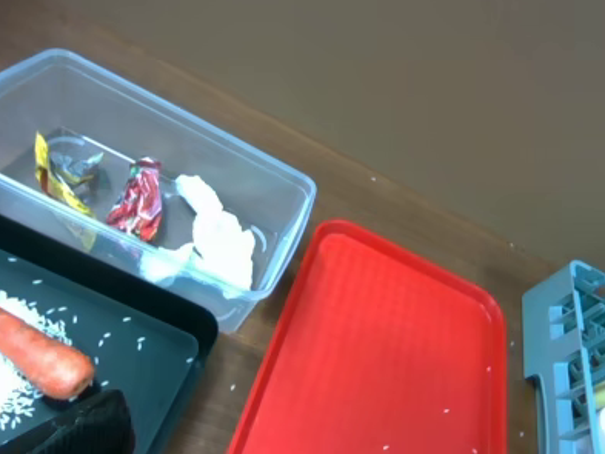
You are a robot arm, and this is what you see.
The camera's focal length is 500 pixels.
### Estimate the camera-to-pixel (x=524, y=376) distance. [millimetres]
Approximately 633 millimeters

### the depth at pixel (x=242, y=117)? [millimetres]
Approximately 769 millimeters

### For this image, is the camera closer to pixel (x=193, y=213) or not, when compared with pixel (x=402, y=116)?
Yes

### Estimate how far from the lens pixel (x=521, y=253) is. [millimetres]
Approximately 806 millimeters

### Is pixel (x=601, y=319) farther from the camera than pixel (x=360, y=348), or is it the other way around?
Pixel (x=601, y=319)

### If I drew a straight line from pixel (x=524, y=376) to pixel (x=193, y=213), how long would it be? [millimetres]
Approximately 476 millimeters

